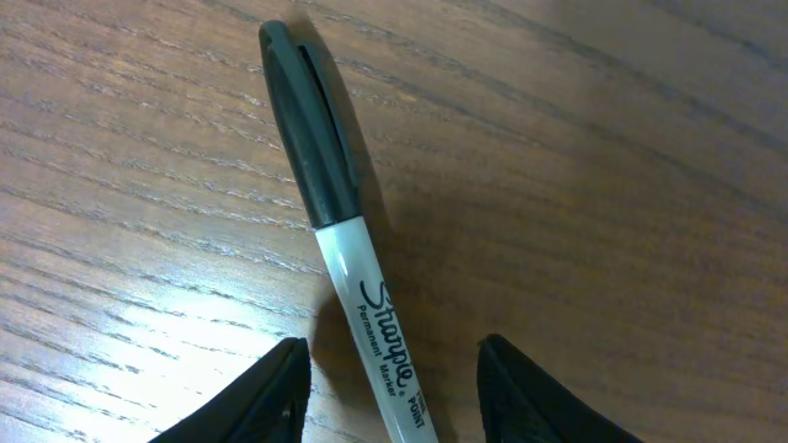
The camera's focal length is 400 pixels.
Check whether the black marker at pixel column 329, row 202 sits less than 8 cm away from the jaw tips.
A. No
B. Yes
B

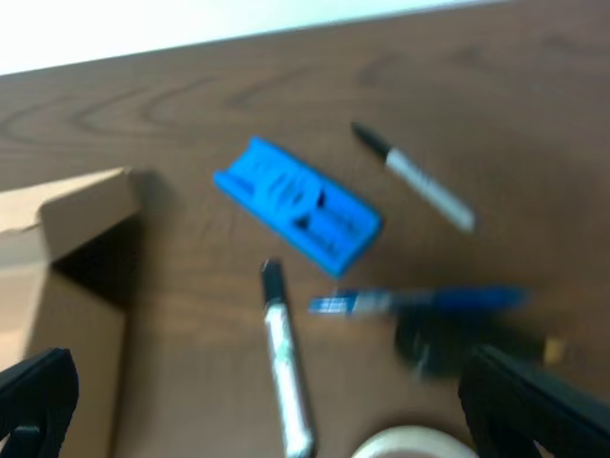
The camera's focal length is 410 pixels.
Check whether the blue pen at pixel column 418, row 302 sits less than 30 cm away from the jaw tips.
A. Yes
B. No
A

